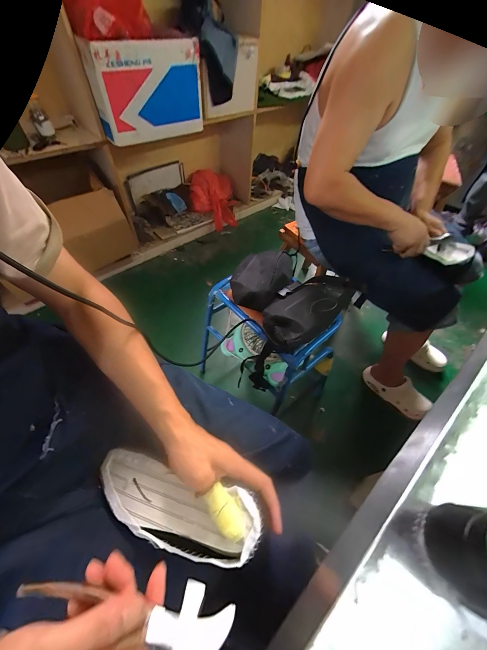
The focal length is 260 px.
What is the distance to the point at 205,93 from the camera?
1.290 metres

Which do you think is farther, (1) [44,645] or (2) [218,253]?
(2) [218,253]

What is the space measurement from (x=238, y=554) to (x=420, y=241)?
2.558 ft

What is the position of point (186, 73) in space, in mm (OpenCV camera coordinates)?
(-233, -1027, 1048)

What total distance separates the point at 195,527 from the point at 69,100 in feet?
5.337

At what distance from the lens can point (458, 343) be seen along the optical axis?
4.517ft

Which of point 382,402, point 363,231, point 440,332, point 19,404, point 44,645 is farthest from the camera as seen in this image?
point 440,332

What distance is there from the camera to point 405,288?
0.795 m

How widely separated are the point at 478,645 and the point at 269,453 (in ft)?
0.872

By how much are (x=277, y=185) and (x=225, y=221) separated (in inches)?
27.65

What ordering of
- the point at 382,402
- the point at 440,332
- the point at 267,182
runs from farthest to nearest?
the point at 267,182
the point at 440,332
the point at 382,402

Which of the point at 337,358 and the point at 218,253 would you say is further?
the point at 218,253

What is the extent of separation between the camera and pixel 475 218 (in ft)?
6.917

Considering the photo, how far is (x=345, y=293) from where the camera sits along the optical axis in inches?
27.01

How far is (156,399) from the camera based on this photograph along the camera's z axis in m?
0.335

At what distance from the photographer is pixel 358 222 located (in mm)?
665

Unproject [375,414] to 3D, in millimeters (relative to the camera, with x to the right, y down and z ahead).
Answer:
(586, 398, 1142)

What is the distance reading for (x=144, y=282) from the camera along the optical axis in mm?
1563

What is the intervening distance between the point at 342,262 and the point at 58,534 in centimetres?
89.8

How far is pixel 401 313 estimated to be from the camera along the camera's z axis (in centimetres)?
84.4

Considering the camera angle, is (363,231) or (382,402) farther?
(382,402)

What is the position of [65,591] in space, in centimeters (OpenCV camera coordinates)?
(-16.5, 24.7, 23.8)

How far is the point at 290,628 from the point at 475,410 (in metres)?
0.312
